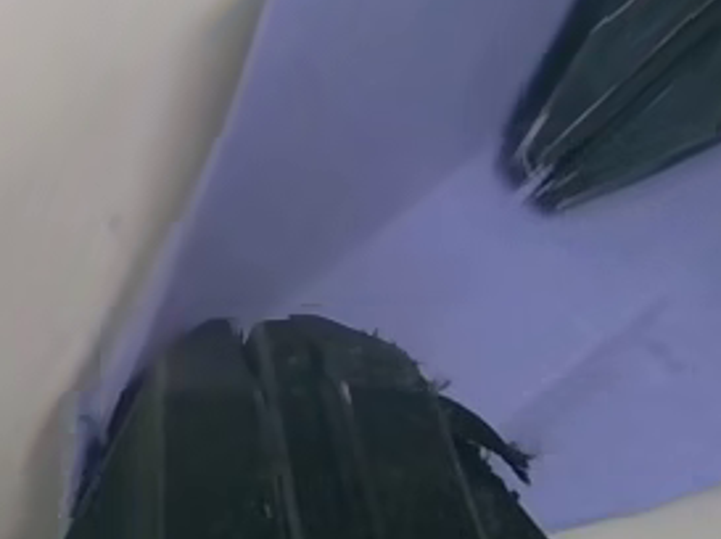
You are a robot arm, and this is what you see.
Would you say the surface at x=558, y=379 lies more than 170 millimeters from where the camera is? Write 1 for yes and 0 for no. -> 0
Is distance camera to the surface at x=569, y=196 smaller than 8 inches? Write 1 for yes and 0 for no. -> 1
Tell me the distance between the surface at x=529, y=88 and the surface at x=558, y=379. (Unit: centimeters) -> 3.3 centimeters.
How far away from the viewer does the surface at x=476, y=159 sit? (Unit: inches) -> 4.6 inches.
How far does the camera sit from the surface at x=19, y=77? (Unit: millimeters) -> 105 millimeters.
